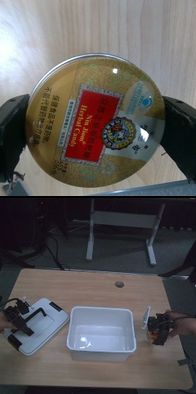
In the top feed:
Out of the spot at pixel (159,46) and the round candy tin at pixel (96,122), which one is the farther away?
The spot at pixel (159,46).

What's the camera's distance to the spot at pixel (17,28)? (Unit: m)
Approx. 0.135m.

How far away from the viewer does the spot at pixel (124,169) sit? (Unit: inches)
Approx. 3.6in.

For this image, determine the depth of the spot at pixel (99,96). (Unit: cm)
Approx. 8.0cm.

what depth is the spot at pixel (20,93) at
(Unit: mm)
Approx. 154mm.

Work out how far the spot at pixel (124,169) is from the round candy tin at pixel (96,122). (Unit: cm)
Approx. 3.0cm.

